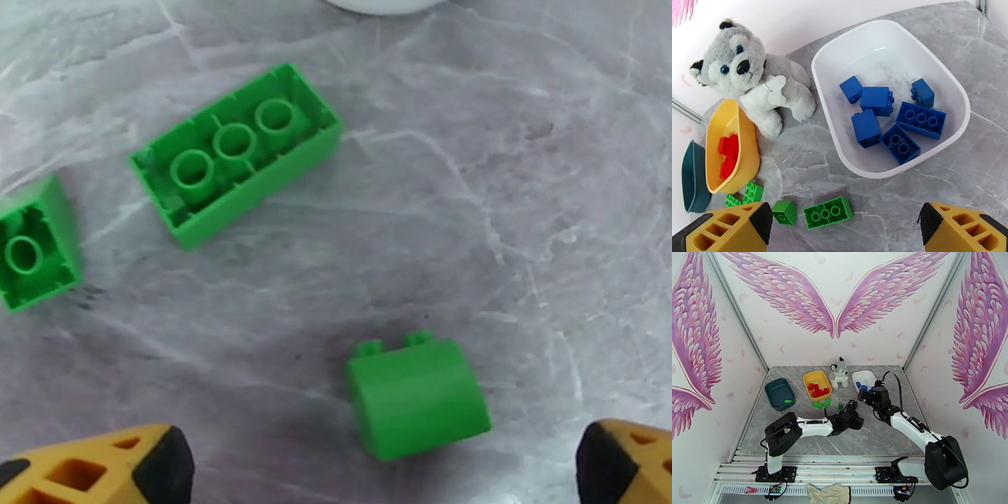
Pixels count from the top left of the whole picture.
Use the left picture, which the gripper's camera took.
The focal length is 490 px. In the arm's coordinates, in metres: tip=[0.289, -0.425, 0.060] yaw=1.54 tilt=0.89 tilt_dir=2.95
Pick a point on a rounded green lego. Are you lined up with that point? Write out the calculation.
Rounded green lego: pixel (417, 398)
Spot straight below the gripper: (377, 443)
Error right in the picture ≈ 0.012 m
Error up in the picture ≈ 0.012 m
Picture right, in the arm's axes = (cos(yaw), sin(yaw)) = (cos(1.54), sin(1.54)) = (0.031, 1.000)
Picture up, in the arm's axes = (-sin(yaw), cos(yaw)) = (-1.000, 0.031)
Move = error right × picture right + error up × picture up = 0.012 × (0.031, 1.000) + 0.012 × (-1.000, 0.031) = (-0.012, 0.012) m
Target = tip + move = (0.289, -0.425) + (-0.012, 0.012) = (0.277, -0.413) m
Distance to move = √((-0.012)² + 0.012²) = 0.017 m
Lined up (within 0.02 m)? 0.017 < 0.02, so yes
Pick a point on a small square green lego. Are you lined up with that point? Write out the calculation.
Small square green lego: pixel (27, 242)
Spot straight below the gripper: (377, 443)
Error right in the picture ≈ -0.112 m
Error up in the picture ≈ 0.048 m
Picture right, in the arm's axes = (cos(yaw), sin(yaw)) = (cos(1.54), sin(1.54)) = (0.031, 1.000)
Picture up, in the arm's axes = (-sin(yaw), cos(yaw)) = (-1.000, 0.031)
Move = error right × picture right + error up × picture up = -0.112 × (0.031, 1.000) + 0.048 × (-1.000, 0.031) = (-0.051, -0.111) m
Target = tip + move = (0.289, -0.425) + (-0.051, -0.111) = (0.238, -0.536) m
Distance to move = √((-0.051)² + (-0.111)²) = 0.122 m
Lined up (within 0.02 m)? 0.122 ≥ 0.02, so no
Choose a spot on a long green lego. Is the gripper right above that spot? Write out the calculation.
Long green lego: pixel (234, 155)
Spot straight below the gripper: (377, 443)
Error right in the picture ≈ -0.044 m
Error up in the picture ≈ 0.082 m
Picture right, in the arm's axes = (cos(yaw), sin(yaw)) = (cos(1.54), sin(1.54)) = (0.031, 1.000)
Picture up, in the arm's axes = (-sin(yaw), cos(yaw)) = (-1.000, 0.031)
Move = error right × picture right + error up × picture up = -0.044 × (0.031, 1.000) + 0.082 × (-1.000, 0.031) = (-0.083, -0.041) m
Target = tip + move = (0.289, -0.425) + (-0.083, -0.041) = (0.206, -0.466) m
Distance to move = √((-0.083)² + (-0.041)²) = 0.093 m
Lined up (within 0.02 m)? 0.093 ≥ 0.02, so no
